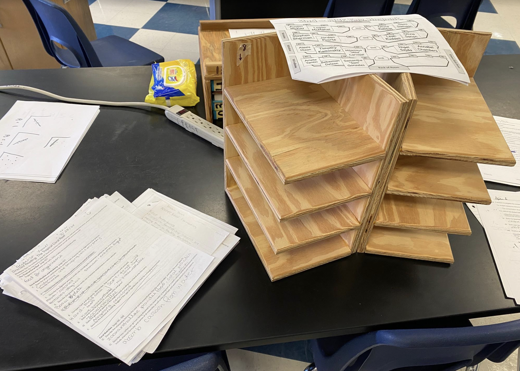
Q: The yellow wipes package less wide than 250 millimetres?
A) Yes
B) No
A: A
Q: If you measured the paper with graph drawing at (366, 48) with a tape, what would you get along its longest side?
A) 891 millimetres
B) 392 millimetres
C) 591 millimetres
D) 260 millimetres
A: D
